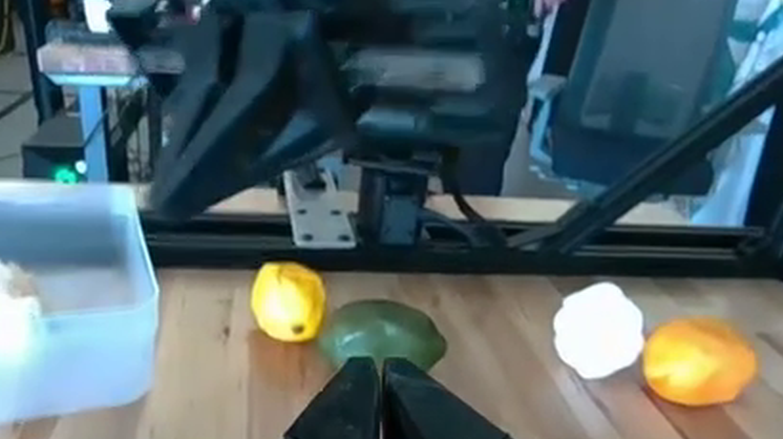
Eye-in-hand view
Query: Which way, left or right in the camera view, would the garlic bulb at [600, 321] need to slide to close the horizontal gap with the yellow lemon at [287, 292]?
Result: left
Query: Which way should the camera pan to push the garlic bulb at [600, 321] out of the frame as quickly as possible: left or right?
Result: left
